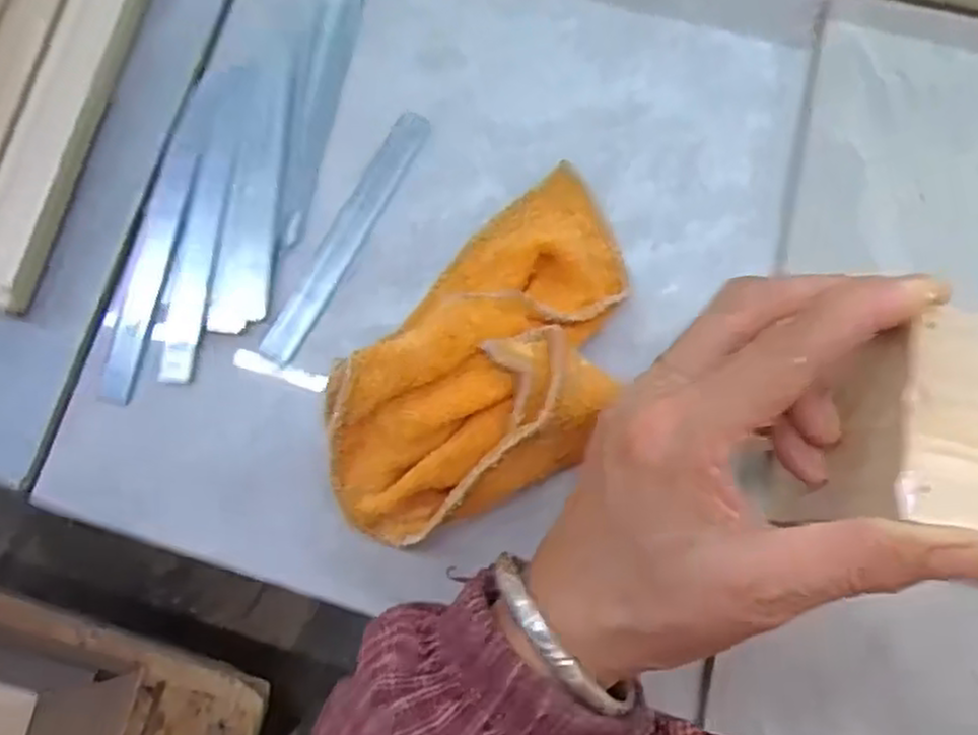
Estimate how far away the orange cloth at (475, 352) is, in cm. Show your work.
Edges: (346, 519), (622, 255)
True size ~ 14.2 cm
Apparent size = sqrt((622 - 346)**2 + (519 - 255)**2) = 382 px
Focal length ~ 790 px
Distance from the camera = focal length * true size / apparent size = 790 * 14.2 / 382 = 29.4 cm
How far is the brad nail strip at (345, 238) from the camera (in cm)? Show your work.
Edges: (419, 114), (272, 360)
True size ~ 11.7 cm
Apparent size = sqrt((419 - 272)**2 + (360 - 114)**2) = 287 px
Distance from the camera = focal length * true size / apparent size = 790 * 11.7 / 287 = 32.2 cm
